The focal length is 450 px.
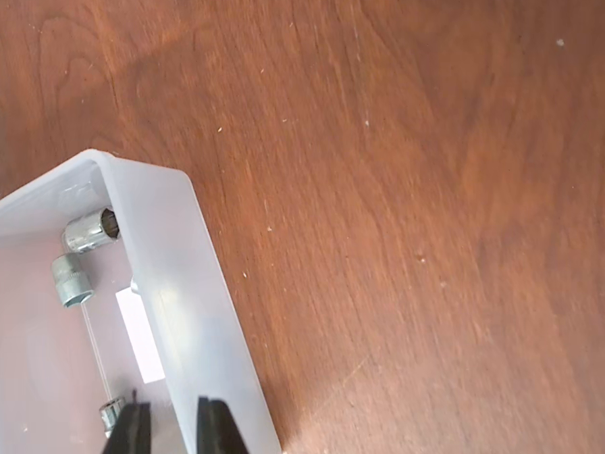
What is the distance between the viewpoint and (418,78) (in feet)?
0.610

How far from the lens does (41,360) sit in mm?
212

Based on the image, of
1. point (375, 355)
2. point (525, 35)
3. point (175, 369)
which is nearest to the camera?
point (175, 369)

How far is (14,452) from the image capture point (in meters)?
0.188

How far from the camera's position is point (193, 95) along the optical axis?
0.208 m

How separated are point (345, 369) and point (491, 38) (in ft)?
0.426

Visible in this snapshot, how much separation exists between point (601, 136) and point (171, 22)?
170 mm

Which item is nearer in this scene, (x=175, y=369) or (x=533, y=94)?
(x=175, y=369)

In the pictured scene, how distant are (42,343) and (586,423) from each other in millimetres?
222

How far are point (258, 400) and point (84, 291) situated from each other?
0.100 meters

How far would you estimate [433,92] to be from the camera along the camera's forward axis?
0.608 ft

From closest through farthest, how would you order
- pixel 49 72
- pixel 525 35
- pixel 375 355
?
pixel 525 35
pixel 375 355
pixel 49 72

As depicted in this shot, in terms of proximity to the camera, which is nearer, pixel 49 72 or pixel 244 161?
pixel 244 161

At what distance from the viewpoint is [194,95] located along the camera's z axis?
20.7cm

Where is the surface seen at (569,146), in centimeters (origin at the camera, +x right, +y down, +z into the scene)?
(8.4, -2.7, 17.9)

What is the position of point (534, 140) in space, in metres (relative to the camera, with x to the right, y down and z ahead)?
(0.075, -0.029, 0.181)

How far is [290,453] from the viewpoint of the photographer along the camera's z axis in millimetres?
218

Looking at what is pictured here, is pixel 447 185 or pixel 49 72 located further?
pixel 49 72

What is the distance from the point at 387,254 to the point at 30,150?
20.2cm

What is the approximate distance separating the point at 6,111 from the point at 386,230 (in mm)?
225

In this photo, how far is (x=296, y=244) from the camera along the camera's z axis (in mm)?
206

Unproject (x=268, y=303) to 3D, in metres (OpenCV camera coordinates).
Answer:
(-0.018, 0.031, 0.212)

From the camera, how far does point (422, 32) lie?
183 mm
